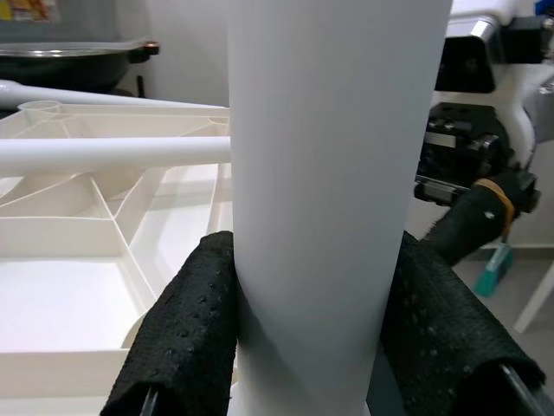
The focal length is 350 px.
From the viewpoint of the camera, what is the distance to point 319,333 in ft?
0.230

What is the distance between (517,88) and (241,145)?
0.173 meters

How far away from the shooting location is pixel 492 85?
164mm

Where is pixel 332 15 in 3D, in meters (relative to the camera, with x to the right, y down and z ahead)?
(0.008, -0.028, 0.051)

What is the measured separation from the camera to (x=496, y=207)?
0.495ft

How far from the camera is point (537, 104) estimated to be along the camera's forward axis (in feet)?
0.582

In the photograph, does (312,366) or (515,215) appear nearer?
(312,366)

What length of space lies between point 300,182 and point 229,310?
30mm

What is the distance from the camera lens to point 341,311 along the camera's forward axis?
2.68 inches

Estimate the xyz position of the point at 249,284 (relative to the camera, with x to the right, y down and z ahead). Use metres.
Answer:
(-0.006, 0.015, 0.071)

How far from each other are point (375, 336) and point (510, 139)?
15.9cm

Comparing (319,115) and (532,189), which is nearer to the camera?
(319,115)

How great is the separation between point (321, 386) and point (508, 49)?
0.542 ft

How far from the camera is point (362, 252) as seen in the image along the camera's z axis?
64 mm

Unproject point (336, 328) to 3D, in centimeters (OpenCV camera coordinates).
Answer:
(1.2, 2.4, 7.0)

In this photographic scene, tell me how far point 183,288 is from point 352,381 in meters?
0.045

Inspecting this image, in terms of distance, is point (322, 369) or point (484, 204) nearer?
point (322, 369)

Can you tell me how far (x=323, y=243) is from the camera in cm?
6.2

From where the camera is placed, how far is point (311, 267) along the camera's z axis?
6.4 cm

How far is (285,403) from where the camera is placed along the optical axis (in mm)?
82
